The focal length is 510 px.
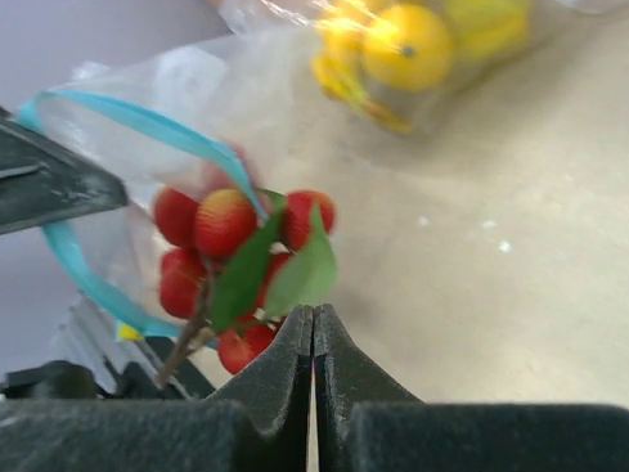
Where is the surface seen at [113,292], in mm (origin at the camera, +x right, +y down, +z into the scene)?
(-98, 28, 245)

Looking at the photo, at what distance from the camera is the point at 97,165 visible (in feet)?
0.734

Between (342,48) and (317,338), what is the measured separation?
0.304 meters

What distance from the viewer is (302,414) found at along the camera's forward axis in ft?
0.233

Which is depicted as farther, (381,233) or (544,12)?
(381,233)

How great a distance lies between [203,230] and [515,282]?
20.6 centimetres

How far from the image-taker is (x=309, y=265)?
0.883 feet

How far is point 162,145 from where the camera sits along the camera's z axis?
24.5cm

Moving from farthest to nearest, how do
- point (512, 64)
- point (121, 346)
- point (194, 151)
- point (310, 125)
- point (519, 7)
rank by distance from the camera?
point (121, 346), point (310, 125), point (512, 64), point (519, 7), point (194, 151)

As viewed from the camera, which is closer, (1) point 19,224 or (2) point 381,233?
(1) point 19,224

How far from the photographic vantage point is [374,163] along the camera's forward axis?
1.488 feet

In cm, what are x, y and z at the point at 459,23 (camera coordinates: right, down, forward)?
(9.8, -14.3, 34.6)

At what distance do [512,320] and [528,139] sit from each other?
134 millimetres

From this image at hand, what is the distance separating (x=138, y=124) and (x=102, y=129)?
1.6 cm

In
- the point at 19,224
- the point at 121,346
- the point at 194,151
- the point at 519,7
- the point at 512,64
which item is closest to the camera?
the point at 19,224

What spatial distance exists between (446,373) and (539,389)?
0.202 feet

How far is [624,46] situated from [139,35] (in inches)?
21.54

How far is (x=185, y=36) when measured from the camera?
0.690 m

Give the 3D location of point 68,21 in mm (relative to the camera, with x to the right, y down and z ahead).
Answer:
(-289, -252, 601)

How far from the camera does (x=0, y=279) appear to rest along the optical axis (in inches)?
25.14

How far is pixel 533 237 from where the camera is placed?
0.338 metres

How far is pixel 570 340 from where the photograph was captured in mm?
300

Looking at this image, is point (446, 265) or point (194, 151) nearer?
point (194, 151)
